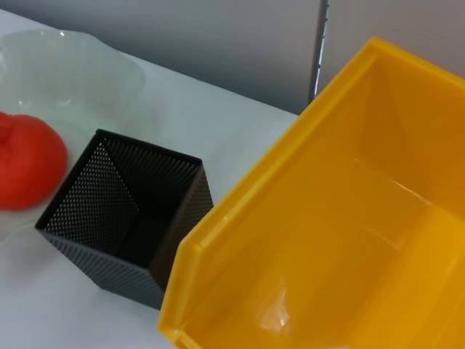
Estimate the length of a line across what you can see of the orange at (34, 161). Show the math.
Actual size ≈ 7.1 cm
Edge pixels: (34, 117), (34, 205)
Apparent size = 205 - 117 = 88 px
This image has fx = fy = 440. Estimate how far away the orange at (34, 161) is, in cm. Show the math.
Depth = focal length × actual size / apparent size = 440 × 7.1 / 88 = 35.5 cm
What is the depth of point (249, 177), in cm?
23.6
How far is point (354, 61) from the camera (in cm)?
27.3
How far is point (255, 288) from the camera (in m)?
0.321
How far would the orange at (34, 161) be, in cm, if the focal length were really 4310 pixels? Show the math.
Depth = focal length × actual size / apparent size = 4310 × 7.1 / 88 = 347.7 cm
